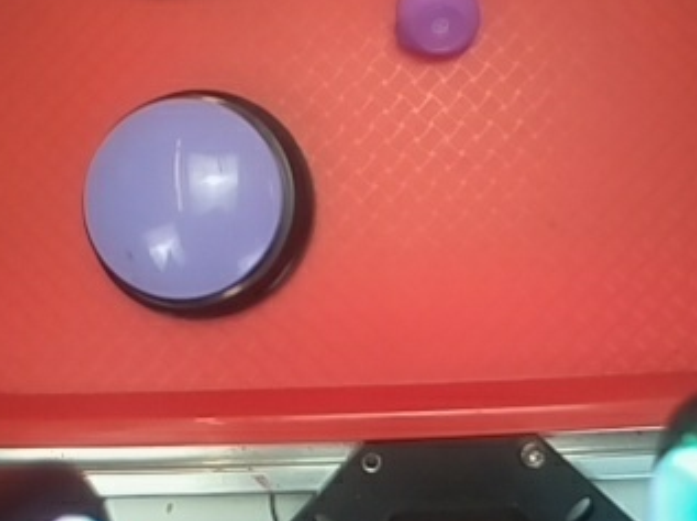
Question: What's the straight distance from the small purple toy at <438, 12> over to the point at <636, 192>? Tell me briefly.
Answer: Around 4.1 in.

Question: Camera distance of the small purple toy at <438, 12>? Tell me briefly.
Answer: Depth: 10.3 in.

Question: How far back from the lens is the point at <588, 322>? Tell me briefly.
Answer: About 11.0 in from the camera.

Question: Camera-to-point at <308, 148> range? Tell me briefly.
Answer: Somewhere near 11.3 in.

